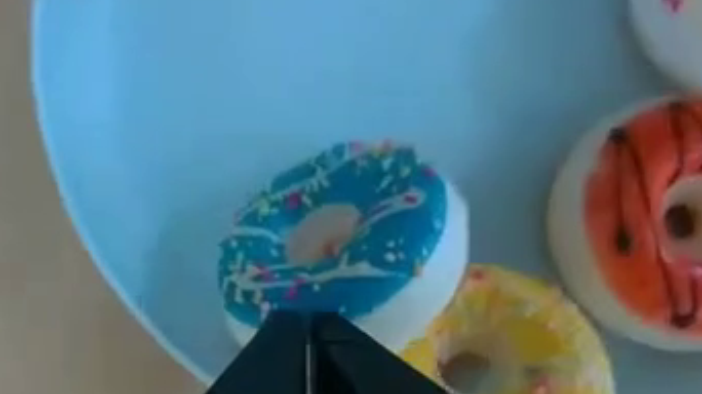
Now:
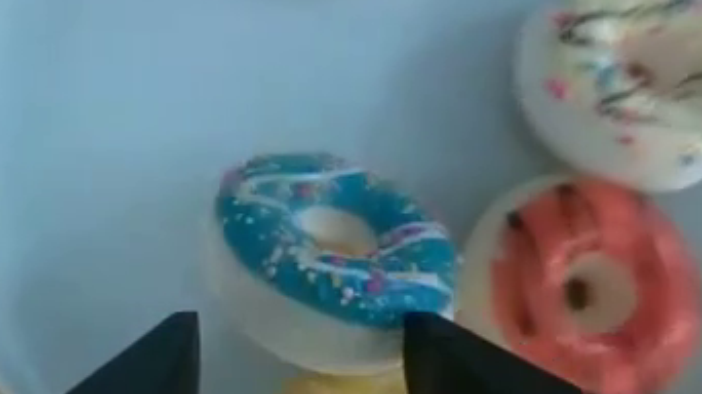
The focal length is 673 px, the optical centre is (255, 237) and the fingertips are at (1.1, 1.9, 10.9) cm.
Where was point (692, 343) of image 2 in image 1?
out of view
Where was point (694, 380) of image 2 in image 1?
out of view
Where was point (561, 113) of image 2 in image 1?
[676, 25]
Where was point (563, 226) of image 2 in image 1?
[672, 145]
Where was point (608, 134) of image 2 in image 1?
out of view
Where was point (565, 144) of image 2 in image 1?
[679, 61]
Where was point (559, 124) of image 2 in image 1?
[673, 37]
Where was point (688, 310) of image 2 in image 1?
out of view
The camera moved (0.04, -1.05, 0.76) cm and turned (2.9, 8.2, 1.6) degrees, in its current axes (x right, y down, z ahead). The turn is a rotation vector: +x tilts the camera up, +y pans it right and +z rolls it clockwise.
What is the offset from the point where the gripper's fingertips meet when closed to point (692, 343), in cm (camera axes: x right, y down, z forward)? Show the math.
Same point in image 1: out of view, so can't triangulate
Depth by eye ≈ 12.9 cm
Right of the camera = (x - centre x) × depth / focal length = (692 - 255) × 12.9 / 673 = 8.4 cm
Down from the camera = (y - centre y) × depth / focal length = (343 - 237) × 12.9 / 673 = 2.0 cm
Offset = (right, down, depth) - fingertips = (8.4, 2.0, 12.9) - (1.1, 1.9, 10.9) = (7.3, 0.1, 2.0) cm
Between the fingers? no
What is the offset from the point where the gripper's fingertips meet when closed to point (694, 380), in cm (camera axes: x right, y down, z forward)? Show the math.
Same point in image 1: out of view, so can't triangulate
Depth by eye ≈ 14.7 cm
Right of the camera = (x - centre x) × depth / focal length = (694 - 255) × 14.7 / 673 = 9.6 cm
Down from the camera = (y - centre y) × depth / focal length = (380 - 237) × 14.7 / 673 = 3.1 cm
Offset = (right, down, depth) - fingertips = (9.6, 3.1, 14.7) - (1.1, 1.9, 10.9) = (8.5, 1.2, 3.8) cm
Between the fingers? no
